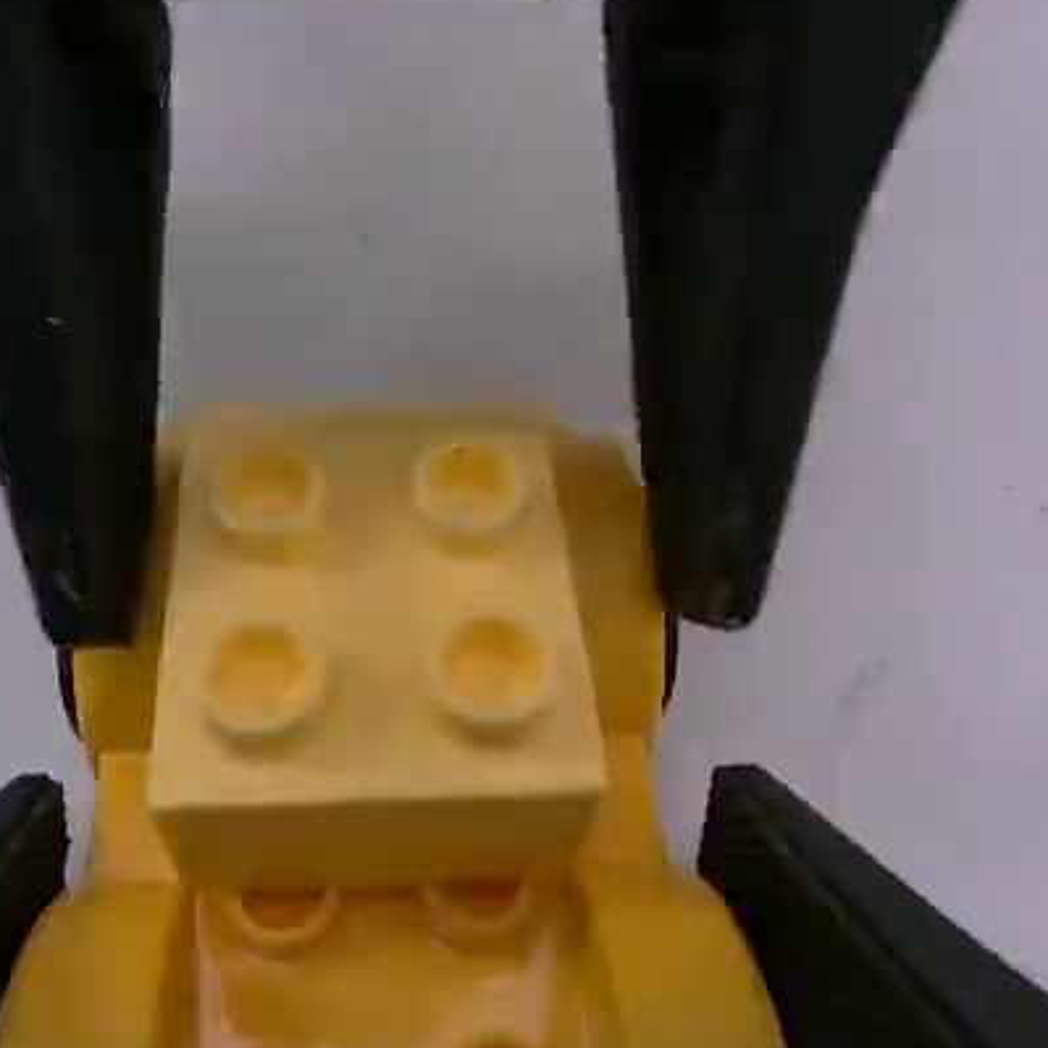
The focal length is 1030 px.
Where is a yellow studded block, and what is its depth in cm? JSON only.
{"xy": [379, 720], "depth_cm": 7.6}
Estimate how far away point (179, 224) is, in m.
0.179
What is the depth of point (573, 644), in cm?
7.9
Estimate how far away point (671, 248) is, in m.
0.089
